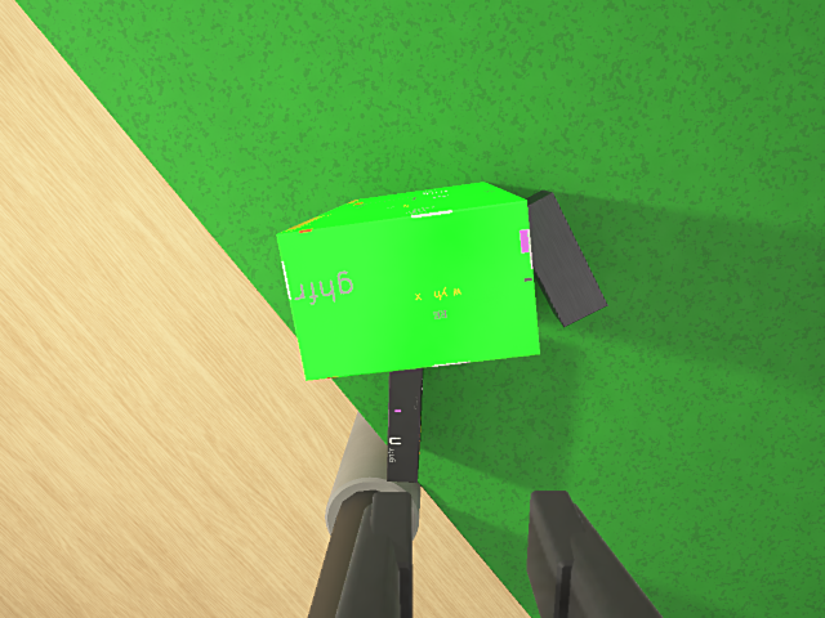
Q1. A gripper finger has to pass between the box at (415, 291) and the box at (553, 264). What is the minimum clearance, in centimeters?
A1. 1.2cm

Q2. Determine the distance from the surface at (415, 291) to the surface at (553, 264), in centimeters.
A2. 21.5cm

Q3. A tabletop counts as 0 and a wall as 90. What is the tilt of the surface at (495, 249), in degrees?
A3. 0°

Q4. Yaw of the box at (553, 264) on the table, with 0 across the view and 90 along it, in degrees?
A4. 61°

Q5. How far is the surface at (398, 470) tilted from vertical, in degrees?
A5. 90°

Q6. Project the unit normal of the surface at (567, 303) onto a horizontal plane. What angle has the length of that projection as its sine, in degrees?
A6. 0°

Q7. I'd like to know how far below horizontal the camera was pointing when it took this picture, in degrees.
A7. 75°

